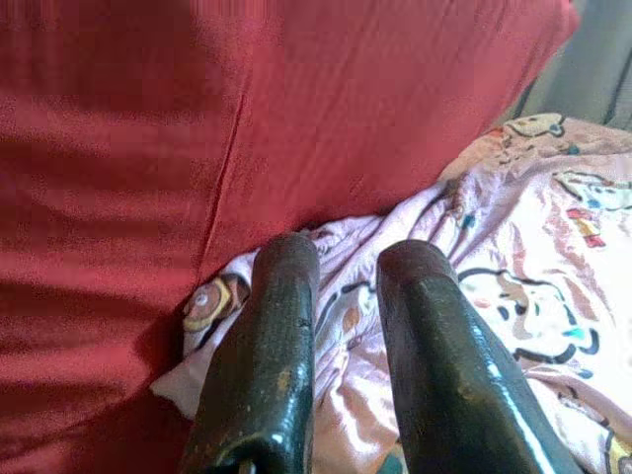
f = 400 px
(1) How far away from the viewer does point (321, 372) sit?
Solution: 449 millimeters
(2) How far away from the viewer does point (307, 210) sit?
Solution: 504 millimeters
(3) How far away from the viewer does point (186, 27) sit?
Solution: 203 millimeters
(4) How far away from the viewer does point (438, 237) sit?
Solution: 633 millimeters
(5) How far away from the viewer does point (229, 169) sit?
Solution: 307 millimeters
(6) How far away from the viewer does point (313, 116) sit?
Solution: 340 millimeters
